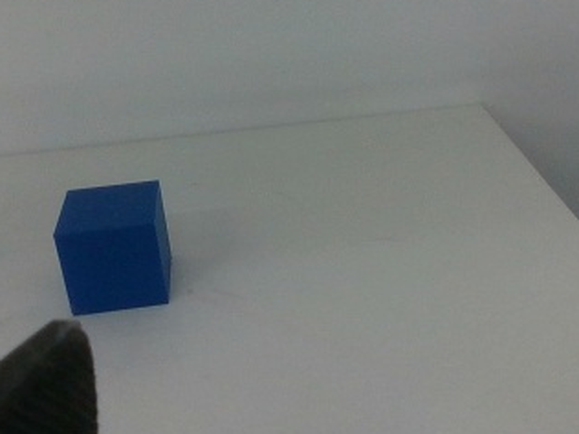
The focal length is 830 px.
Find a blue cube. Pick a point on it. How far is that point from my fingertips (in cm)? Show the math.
Where the fingertips would meet: pixel (341, 383), depth ≈ 11.9 cm
Blue cube: pixel (114, 248), depth ≈ 43.4 cm
Forward = object depth − fingertip depth = 43.4 − 11.9 = 31.5 cm
Right of the fingertips ≈ -9.9 cm
Down from the fingertips ≈ 1.4 cm
Straight-line distance = √(forward² + right² + down²) = √(31.5² + (-9.9)² + 1.4²) = 33.0 cm
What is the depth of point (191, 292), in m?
0.463
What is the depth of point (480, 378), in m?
0.381
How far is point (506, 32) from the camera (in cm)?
65.9
